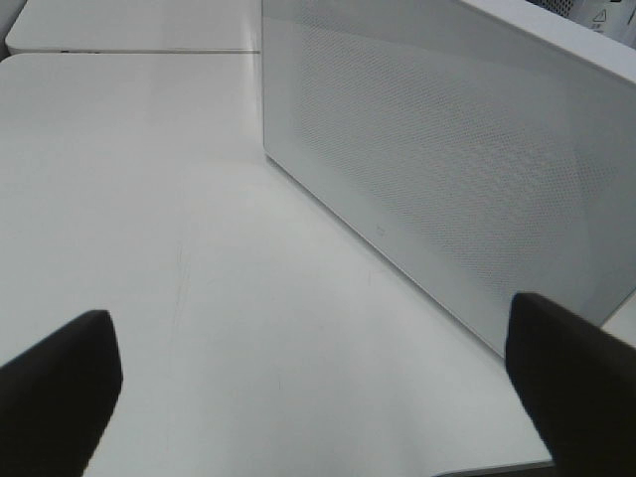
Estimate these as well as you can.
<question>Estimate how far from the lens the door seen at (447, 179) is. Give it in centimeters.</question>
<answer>35.4 centimeters</answer>
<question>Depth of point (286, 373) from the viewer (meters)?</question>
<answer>0.386 meters</answer>
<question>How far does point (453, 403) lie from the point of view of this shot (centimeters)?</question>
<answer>37.7 centimeters</answer>
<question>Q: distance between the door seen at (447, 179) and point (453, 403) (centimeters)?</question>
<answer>17.2 centimeters</answer>
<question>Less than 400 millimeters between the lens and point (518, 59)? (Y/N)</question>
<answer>Y</answer>
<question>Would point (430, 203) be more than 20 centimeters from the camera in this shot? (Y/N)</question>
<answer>Y</answer>
